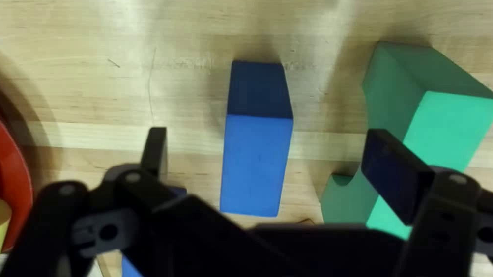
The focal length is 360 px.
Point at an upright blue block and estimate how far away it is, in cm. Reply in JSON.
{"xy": [255, 164], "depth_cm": 19.3}
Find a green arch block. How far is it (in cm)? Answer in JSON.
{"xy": [454, 130], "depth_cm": 17.7}
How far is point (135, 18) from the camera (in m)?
0.25
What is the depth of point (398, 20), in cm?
23.0
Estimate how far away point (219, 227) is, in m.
0.09
